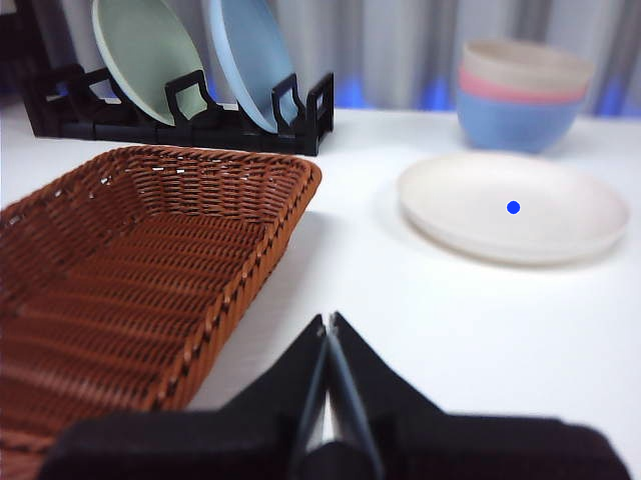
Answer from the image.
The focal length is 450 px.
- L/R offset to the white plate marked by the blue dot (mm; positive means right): 180
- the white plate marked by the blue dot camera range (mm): 441
